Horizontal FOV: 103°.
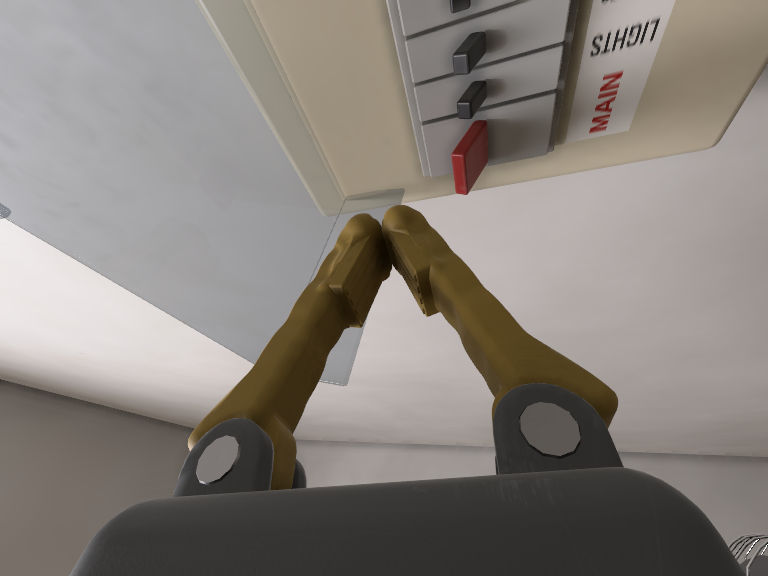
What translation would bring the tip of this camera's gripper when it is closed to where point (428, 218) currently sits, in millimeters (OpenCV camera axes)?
(45, -51, 188)

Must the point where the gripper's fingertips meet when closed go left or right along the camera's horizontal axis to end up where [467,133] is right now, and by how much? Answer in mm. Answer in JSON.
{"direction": "right", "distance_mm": 39}

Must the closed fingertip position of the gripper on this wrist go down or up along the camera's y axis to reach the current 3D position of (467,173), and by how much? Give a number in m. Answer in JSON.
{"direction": "up", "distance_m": 0.034}

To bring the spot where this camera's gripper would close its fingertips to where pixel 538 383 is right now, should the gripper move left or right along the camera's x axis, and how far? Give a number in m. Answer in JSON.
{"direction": "right", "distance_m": 0.028}

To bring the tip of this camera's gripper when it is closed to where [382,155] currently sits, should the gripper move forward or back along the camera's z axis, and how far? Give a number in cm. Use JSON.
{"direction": "forward", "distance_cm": 5.1}

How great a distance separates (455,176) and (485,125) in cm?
2.8

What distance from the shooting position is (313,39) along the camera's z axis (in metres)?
0.14

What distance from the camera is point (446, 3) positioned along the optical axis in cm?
11.7

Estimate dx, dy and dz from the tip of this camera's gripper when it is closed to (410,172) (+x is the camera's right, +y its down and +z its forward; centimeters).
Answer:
(1.5, -5.0, 5.9)

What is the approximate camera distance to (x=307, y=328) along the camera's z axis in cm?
9.2

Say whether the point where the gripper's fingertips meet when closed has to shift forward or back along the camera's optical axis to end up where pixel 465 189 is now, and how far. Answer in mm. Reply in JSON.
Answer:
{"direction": "forward", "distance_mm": 22}

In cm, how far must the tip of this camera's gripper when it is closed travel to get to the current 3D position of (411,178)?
8.1

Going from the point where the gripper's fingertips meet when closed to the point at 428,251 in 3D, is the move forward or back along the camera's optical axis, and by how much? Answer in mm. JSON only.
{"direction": "back", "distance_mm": 33}

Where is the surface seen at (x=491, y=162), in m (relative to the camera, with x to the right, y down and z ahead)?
(0.059, -0.069, 0.171)

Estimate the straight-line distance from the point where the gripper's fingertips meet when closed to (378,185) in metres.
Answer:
0.08

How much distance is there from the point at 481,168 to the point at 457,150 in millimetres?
26

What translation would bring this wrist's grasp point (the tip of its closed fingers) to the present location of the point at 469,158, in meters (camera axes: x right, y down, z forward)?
(0.039, -0.039, 0.012)

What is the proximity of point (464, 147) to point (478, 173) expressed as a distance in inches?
0.90

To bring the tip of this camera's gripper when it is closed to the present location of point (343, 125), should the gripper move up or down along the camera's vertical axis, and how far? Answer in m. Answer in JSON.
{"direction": "up", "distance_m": 0.068}

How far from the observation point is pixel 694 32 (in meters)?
0.13
